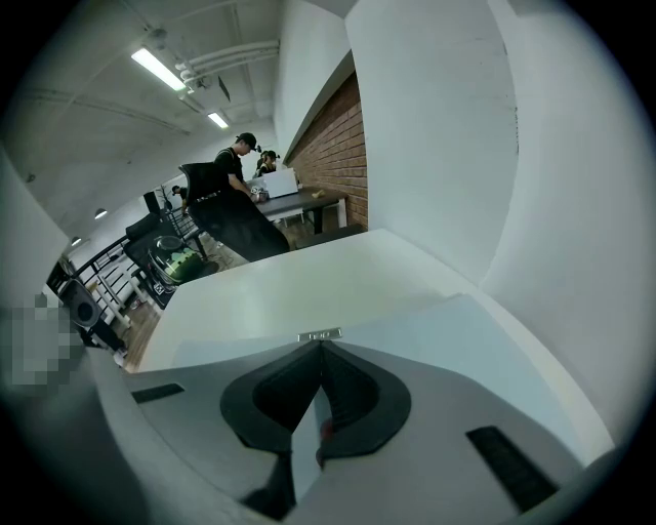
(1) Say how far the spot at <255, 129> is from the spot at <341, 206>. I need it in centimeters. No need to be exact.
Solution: 499 cm.
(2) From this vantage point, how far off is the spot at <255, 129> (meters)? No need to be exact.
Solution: 3.58 m.
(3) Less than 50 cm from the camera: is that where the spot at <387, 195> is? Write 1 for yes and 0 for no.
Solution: 1
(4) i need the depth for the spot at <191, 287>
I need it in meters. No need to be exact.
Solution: 0.32 m.
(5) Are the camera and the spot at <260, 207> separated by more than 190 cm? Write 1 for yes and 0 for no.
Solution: 0
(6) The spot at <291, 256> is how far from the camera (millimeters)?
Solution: 367 mm.
